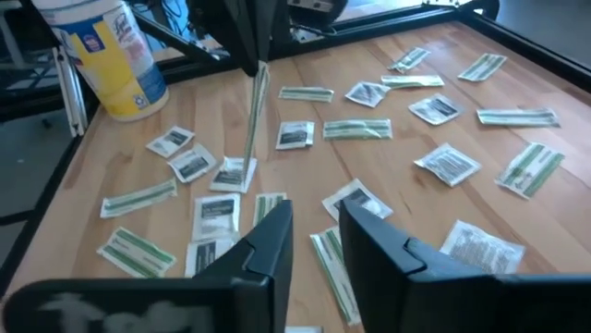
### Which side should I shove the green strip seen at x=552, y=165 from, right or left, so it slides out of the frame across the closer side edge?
Left

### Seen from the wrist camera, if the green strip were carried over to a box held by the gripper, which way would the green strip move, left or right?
Left

